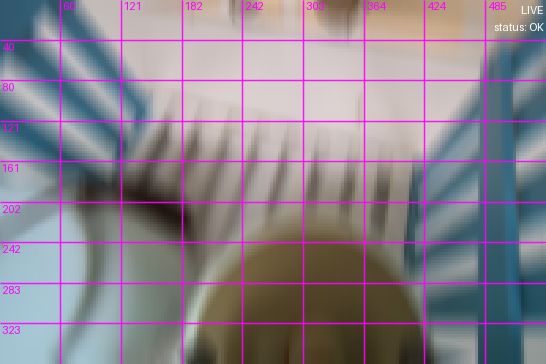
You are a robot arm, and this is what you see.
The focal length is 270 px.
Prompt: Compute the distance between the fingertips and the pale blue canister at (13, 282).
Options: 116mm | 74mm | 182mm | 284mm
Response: 116mm

